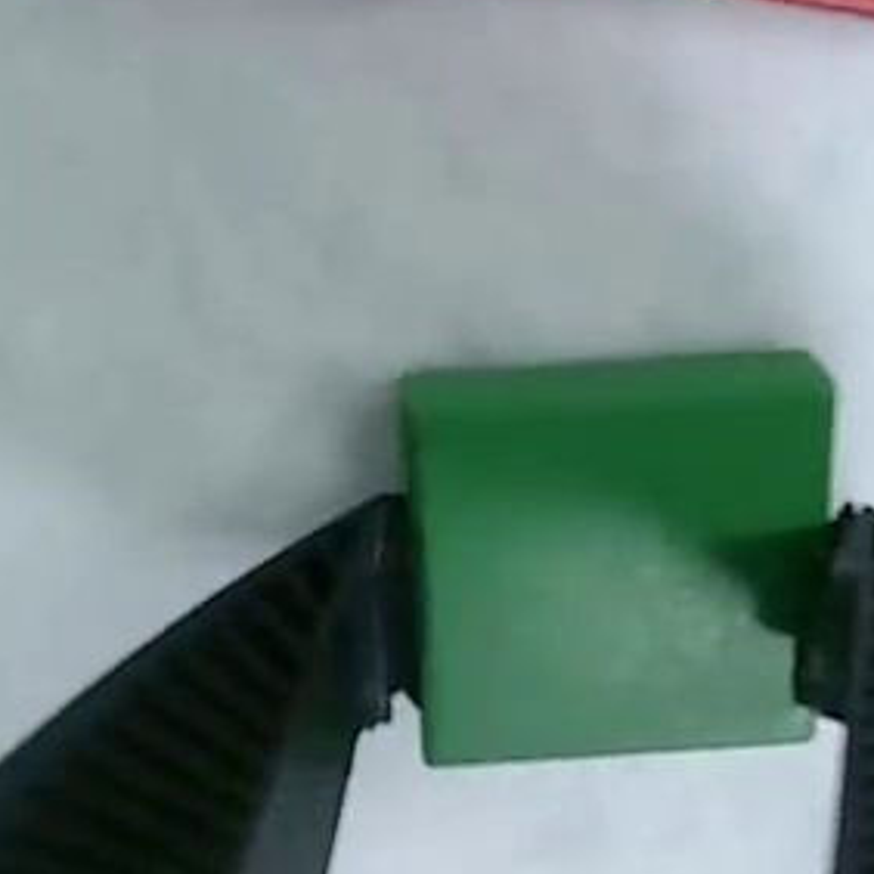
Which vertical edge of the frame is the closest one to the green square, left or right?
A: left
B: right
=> B
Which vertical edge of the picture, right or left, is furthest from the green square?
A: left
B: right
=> A
